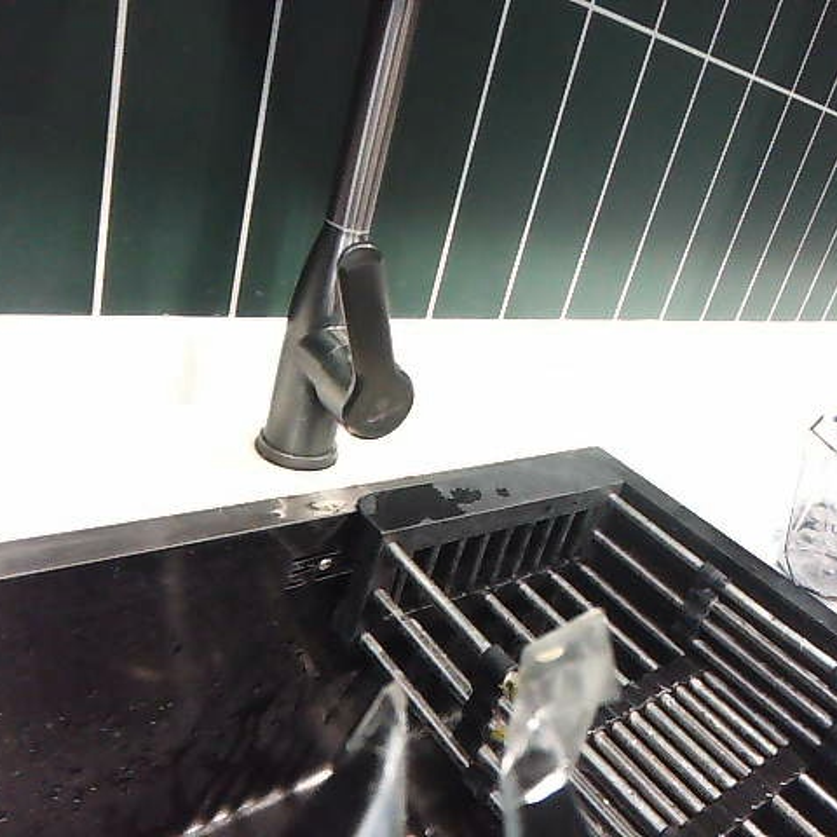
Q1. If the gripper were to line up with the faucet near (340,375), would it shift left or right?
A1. left

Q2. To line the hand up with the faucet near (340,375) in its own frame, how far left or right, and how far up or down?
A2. left by 92 mm; down by 97 mm

